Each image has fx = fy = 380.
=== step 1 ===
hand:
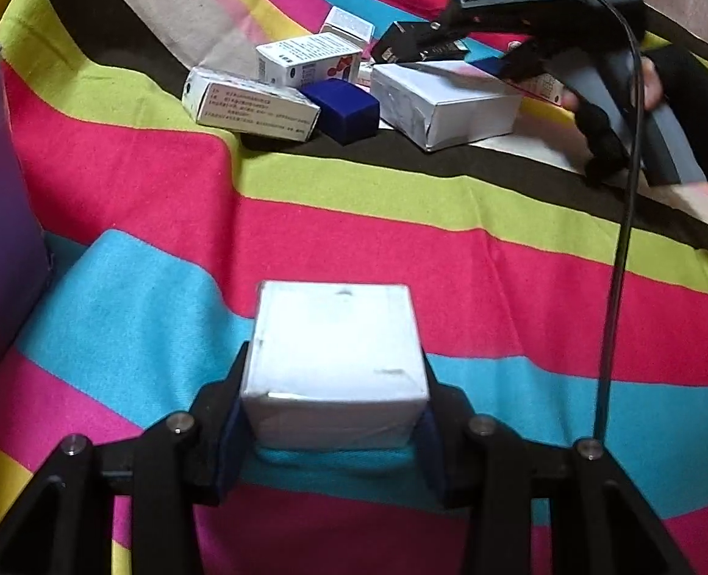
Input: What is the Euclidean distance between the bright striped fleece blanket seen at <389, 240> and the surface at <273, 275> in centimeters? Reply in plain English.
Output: Around 5 cm.
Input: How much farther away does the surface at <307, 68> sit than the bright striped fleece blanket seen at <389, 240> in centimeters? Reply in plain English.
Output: 4 cm, approximately.
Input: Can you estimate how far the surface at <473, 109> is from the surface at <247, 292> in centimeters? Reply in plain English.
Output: Just about 17 cm.
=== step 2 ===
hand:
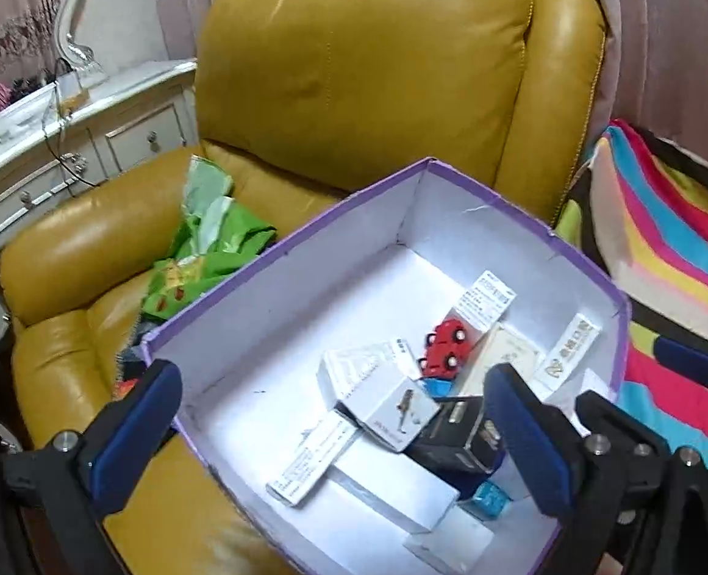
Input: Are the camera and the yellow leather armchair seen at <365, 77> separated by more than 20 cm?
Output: Yes.
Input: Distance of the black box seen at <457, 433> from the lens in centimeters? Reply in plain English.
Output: It's 20 cm away.
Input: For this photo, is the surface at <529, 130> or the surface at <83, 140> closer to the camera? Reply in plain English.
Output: The surface at <529, 130> is in front.
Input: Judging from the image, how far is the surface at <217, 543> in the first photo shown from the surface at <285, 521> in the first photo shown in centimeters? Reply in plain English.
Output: About 2 cm.
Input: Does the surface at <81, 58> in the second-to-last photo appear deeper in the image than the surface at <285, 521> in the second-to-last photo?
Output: Yes.
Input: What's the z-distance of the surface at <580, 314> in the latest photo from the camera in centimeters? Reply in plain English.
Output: That's 29 cm.
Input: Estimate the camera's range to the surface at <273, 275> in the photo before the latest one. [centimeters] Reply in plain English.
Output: About 14 cm.
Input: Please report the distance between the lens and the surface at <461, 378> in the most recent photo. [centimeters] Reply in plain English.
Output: It's about 28 cm away.
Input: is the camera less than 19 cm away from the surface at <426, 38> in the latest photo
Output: No.
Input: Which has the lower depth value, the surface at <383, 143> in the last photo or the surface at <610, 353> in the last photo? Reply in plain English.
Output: The surface at <610, 353> in the last photo is the nearer one.
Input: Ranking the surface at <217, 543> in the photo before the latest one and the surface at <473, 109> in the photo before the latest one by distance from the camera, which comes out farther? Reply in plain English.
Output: The surface at <473, 109> in the photo before the latest one is further.
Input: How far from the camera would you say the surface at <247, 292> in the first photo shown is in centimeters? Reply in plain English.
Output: It's roughly 13 cm from the lens.
